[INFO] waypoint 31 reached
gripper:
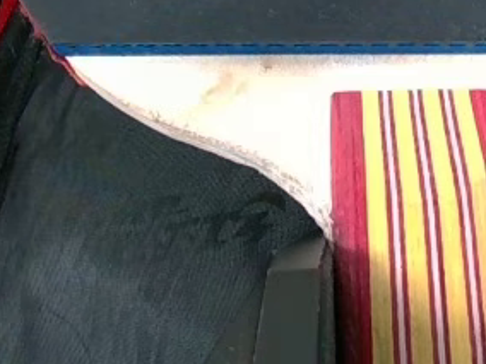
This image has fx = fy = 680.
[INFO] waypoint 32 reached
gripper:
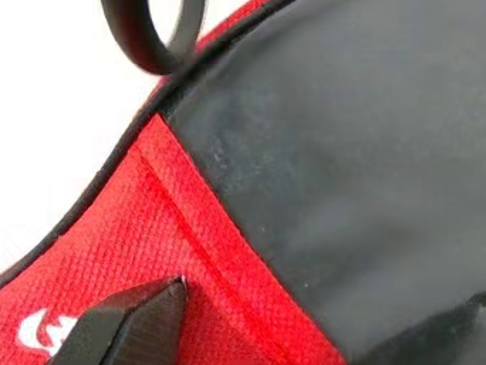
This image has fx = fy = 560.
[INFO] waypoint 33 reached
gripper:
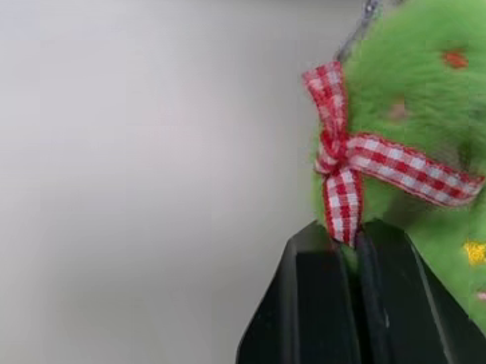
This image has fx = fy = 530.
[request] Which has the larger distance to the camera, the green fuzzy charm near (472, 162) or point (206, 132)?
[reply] Point (206, 132).
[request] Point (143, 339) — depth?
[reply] 10.6 cm.
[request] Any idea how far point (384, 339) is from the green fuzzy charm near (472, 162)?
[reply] 4.4 cm.
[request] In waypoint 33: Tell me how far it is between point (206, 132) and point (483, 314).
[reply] 6.8 cm.
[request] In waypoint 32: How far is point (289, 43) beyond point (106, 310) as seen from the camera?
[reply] 5.7 cm.
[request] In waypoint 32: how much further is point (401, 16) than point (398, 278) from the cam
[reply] 3.9 cm.
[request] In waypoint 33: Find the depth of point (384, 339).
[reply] 6.3 cm.
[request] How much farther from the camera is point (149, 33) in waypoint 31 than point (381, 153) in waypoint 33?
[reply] 2.3 cm.
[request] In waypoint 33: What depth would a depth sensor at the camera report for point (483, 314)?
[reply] 9.4 cm.
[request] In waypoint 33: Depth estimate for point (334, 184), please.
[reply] 8.8 cm.
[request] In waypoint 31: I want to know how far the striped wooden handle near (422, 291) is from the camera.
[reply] 7.9 cm.
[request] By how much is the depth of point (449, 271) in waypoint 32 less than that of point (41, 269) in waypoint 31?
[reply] 3.8 cm.
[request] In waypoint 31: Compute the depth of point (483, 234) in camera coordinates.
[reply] 8.2 cm.
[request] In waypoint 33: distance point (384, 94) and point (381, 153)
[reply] 1.0 cm.
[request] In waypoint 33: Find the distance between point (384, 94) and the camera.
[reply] 8.6 cm.
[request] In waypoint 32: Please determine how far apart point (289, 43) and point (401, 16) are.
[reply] 2.9 cm.
